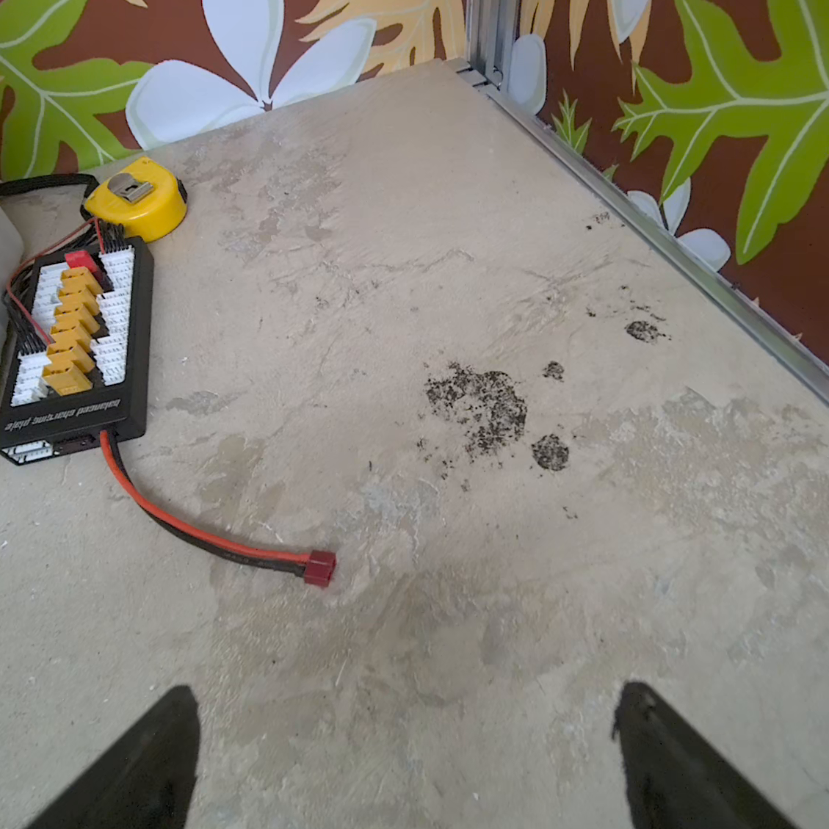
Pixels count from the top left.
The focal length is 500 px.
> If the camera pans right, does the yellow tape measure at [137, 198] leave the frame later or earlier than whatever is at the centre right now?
earlier
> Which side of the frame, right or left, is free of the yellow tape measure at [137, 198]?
right
